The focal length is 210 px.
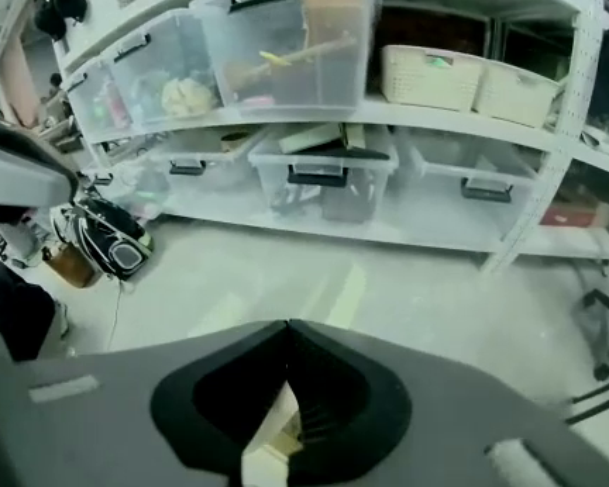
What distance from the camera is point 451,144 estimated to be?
0.948m

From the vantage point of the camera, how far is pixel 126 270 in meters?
0.835

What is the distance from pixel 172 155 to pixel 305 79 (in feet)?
1.903

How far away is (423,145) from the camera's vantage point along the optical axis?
99.0 centimetres

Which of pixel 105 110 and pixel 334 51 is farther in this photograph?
pixel 105 110

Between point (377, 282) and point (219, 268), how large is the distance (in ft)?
2.218

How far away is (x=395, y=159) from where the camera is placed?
1.706ft

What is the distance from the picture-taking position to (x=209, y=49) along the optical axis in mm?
371

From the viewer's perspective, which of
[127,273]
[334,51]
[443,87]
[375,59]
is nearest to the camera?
[334,51]

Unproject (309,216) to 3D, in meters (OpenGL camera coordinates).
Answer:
(0.019, 0.100, -0.774)

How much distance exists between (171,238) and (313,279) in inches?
32.45

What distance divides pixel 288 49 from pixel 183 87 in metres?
0.356

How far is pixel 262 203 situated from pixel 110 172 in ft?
2.357

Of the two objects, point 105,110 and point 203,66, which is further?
point 105,110

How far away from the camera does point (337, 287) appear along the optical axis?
829mm

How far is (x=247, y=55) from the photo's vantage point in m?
0.375

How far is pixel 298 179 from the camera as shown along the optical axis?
591 millimetres

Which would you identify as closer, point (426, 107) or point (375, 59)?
point (426, 107)

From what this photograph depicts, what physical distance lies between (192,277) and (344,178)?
2.556 feet

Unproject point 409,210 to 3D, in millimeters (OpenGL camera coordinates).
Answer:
(431, 128, -826)

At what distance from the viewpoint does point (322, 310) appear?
0.773m

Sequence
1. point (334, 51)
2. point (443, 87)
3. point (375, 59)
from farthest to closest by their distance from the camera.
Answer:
point (375, 59) > point (443, 87) > point (334, 51)

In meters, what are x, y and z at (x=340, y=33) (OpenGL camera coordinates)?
(0.081, 0.415, -0.306)
